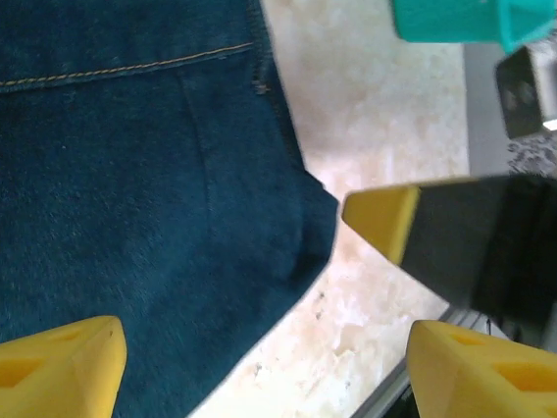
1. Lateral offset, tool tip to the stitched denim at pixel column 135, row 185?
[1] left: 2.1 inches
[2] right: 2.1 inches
1
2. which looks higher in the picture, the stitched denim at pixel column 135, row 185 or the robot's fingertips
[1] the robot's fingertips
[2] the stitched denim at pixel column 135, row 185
2
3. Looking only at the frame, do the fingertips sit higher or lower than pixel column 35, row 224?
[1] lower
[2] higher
1
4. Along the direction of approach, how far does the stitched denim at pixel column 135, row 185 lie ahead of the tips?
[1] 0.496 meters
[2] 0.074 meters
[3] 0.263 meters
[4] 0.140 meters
2
